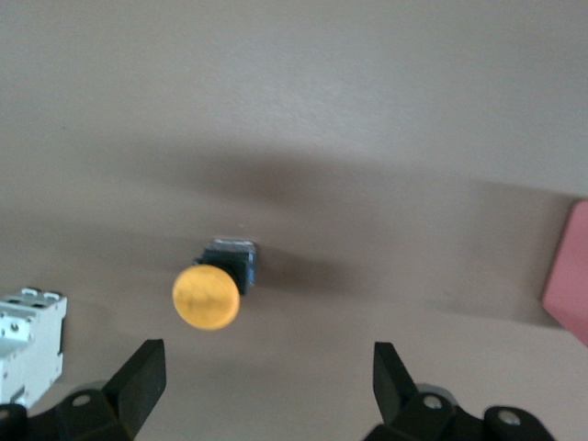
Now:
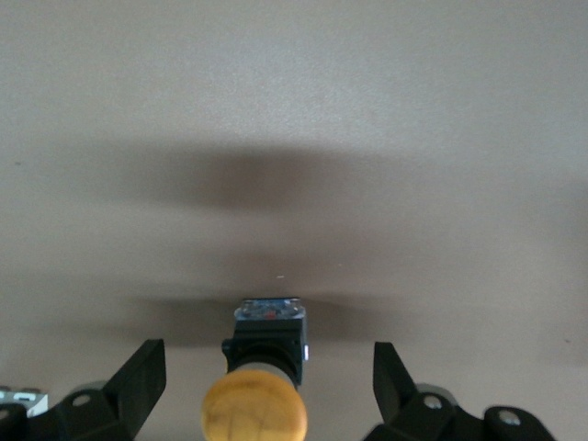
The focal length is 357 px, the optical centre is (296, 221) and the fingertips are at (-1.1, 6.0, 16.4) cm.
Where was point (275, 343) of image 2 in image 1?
[229, 262]
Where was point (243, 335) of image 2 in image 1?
[208, 256]
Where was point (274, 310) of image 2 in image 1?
[233, 247]
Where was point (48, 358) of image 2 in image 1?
[69, 271]
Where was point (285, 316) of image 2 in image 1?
[239, 251]
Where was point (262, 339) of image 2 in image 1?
[220, 259]
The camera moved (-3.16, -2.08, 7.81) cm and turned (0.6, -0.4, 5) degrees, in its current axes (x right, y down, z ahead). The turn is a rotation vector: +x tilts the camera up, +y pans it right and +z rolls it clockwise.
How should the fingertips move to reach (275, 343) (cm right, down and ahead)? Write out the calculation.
Match in image 1: (229, 262)
Lens distortion: small
With the camera's turn undone = (229, 262) rotated by (-0.6, 0.4, -5) degrees = (235, 271)
Disparity in y = 271 - 343 = -72 px
Pixels from centre = 271 - 221 = 50 px
Depth = (focal length * move down - pixels from centre * move ahead) / disparity = (357 * (-2.08) - 50 * 7.81) / (-72) = (-742.56 - 390.5) / (-72) = -1133.06 / (-72) = 15.7 cm
Right of the camera = (x - centre x) * depth / focal length = (275 - 296) * 15.7 / 357 = -0.9 cm
Down from the camera = (y - centre y) * depth / focal length = (343 - 221) * 15.7 / 357 = 5.4 cm
Offset = (right, down, depth) - fingertips = (-0.9, 5.4, 15.7) - (-1.1, 6.0, 16.4) = (0.2, -0.6, -0.7) cm
Would closing now pinch that exact spot? yes
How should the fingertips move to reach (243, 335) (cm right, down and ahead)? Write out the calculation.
Match in image 1: (208, 256)
Lens distortion: small
With the camera's turn undone = (208, 256) rotated by (-0.6, 0.4, -5) degrees = (214, 267)
Disparity in y = 267 - 335 = -68 px
Pixels from centre = 267 - 221 = 46 px
Depth = (focal length * move down - pixels from centre * move ahead) / disparity = (357 * (-2.08) - 46 * 7.81) / (-68) = (-742.56 - 359.26) / (-68) = -1101.82 / (-68) = 16.2 cm
Right of the camera = (x - centre x) * depth / focal length = (243 - 296) * 16.2 / 357 = -2.4 cm
Down from the camera = (y - centre y) * depth / focal length = (335 - 221) * 16.2 / 357 = 5.2 cm
Offset = (right, down, depth) - fingertips = (-2.4, 5.2, 16.2) - (-1.1, 6.0, 16.4) = (-1.3, -0.8, -0.2) cm
Would closing now pinch that exact spot? yes
